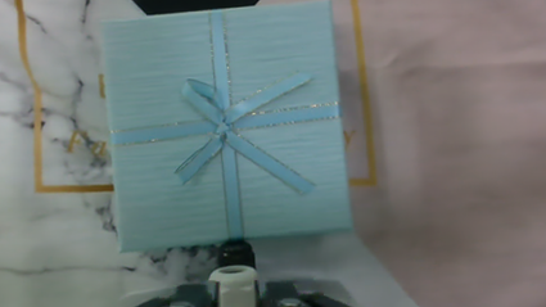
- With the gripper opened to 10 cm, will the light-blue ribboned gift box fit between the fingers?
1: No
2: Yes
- 1
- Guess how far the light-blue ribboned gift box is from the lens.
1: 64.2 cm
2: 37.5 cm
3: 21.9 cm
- 2
